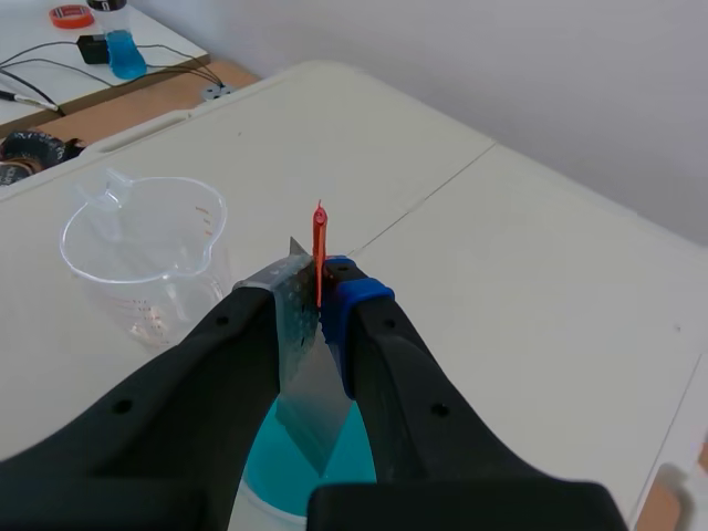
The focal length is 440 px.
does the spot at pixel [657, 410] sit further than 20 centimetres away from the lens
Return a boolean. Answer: True
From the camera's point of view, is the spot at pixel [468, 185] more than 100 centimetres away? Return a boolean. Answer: False
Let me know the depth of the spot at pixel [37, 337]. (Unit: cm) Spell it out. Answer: Thirty centimetres
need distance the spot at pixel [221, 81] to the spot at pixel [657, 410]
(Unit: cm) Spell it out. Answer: Ninety-five centimetres
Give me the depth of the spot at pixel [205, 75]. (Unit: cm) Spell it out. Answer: Ninety-five centimetres
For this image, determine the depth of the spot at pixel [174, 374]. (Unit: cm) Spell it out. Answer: Seven centimetres
